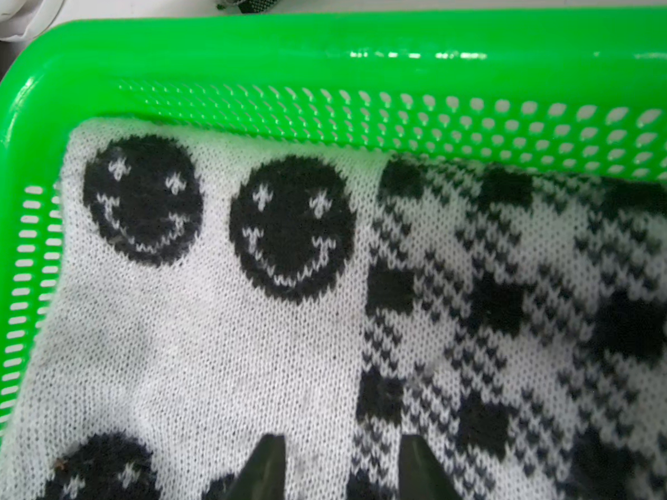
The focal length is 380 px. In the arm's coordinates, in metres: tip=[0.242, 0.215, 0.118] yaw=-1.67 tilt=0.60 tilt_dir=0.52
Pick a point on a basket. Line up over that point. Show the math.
Basket: at (375, 41)
Spot straight below the gripper: (387, 382)
Gap right in the picture ≈ 0.004 m
Gap up in the picture ≈ 0.108 m
Picture right, in the arm's axes = (cos(yaw), sin(yaw)) = (cos(-1.67), sin(-1.67)) = (-0.099, -0.995)
Picture up, in the arm's axes = (-sin(yaw), cos(yaw)) = (0.995, -0.099)
Move = gap right · picture right + gap up · picture up = 0.004 · (-0.099, -0.995) + 0.108 · (0.995, -0.099) = (0.107, -0.015) m
Goal = tip + move = (0.242, 0.215) + (0.107, -0.015) = (0.349, 0.200) m
Length of the move = √(0.107² + (-0.015)²) = 0.108 m
Lined up before the move (within 0.02 m)? 0.108 ≥ 0.02, so no
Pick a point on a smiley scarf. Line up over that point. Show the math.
Smiley scarf: at (200, 342)
Spot straight below the gripper: (387, 382)
Gap right in the picture ≈ -0.089 m
Gap up in the picture ≈ 0.007 m
Picture right, in the arm's axes = (cos(yaw), sin(yaw)) = (cos(-1.67), sin(-1.67)) = (-0.099, -0.995)
Picture up, in the arm's axes = (-sin(yaw), cos(yaw)) = (0.995, -0.099)
Move = gap right · picture right + gap up · picture up = -0.089 · (-0.099, -0.995) + 0.007 · (0.995, -0.099) = (0.016, 0.088) m
Goal = tip + move = (0.242, 0.215) + (0.016, 0.088) = (0.258, 0.303) m
Length of the move = √(0.016² + 0.088²) = 0.089 m
Lined up before the move (within 0.02 m)? 0.089 ≥ 0.02, so no
